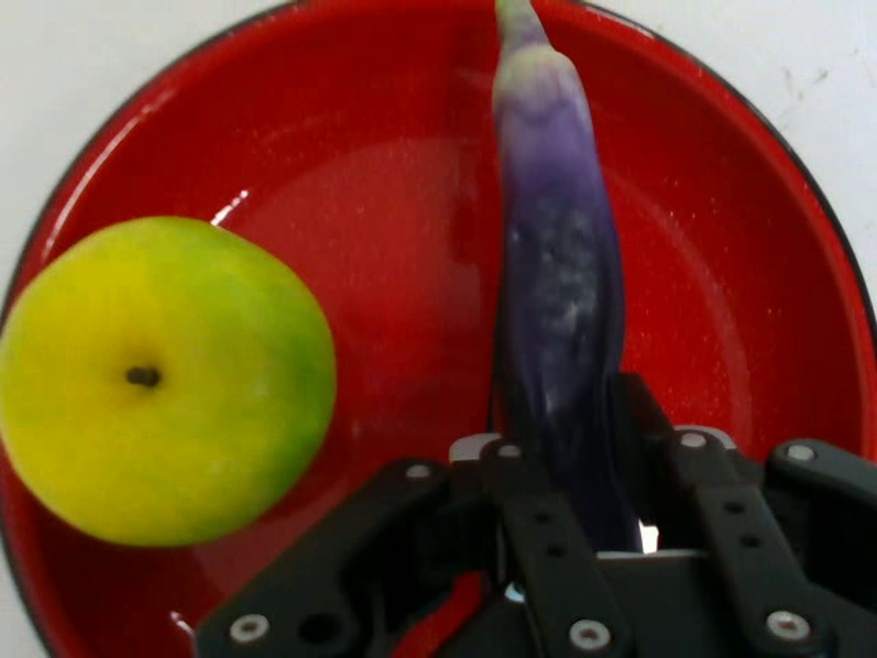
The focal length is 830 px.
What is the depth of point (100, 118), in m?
0.28
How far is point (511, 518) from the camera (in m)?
0.12
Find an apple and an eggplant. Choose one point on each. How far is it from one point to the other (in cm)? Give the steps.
Apple: at (158, 379), depth ≈ 19.2 cm
Eggplant: at (557, 300), depth ≈ 19.0 cm
Offset across the image ≈ 9.3 cm
Depth offset = 19.2 - 19.0 = 0.2 cm
Total distance = √(offset across the image² + depth offset²) = √(9.3² + 0.2²) = 9.3 cm
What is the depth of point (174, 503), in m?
0.19
